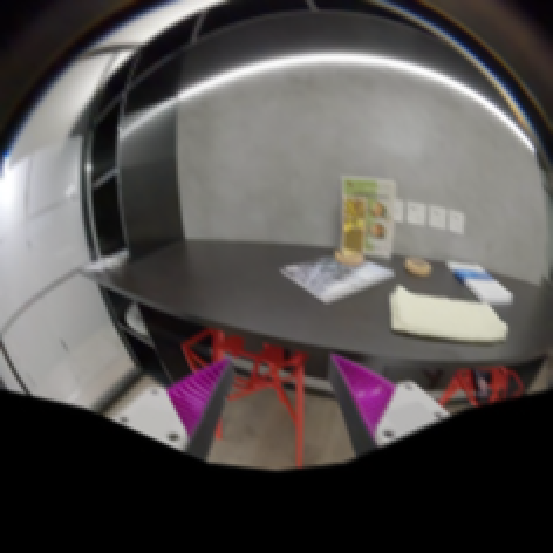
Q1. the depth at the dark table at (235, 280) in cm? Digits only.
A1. 66.2

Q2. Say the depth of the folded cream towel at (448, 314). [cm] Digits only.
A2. 40.7

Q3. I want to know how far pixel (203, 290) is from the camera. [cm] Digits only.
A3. 60.9

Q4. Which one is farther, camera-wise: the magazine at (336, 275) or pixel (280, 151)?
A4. pixel (280, 151)

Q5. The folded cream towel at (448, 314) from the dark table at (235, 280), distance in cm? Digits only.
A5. 62.0

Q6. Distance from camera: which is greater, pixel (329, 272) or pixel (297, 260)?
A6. pixel (297, 260)

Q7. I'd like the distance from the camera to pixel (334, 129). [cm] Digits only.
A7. 71.4

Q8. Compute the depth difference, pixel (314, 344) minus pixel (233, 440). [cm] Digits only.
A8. -58.7

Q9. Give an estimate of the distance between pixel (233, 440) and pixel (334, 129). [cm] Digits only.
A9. 166.9

